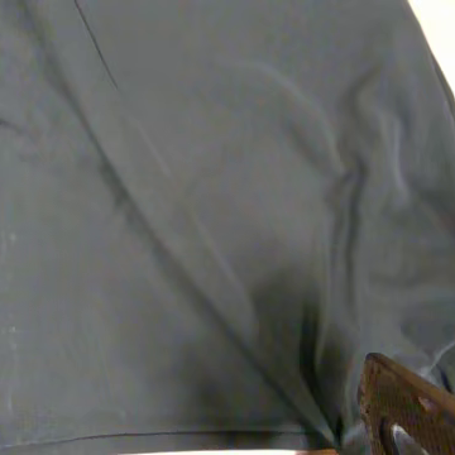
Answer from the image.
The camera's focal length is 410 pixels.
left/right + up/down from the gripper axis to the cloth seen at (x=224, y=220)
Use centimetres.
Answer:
right by 3.6 cm, down by 6.5 cm
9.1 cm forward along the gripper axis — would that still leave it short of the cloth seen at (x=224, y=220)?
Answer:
yep
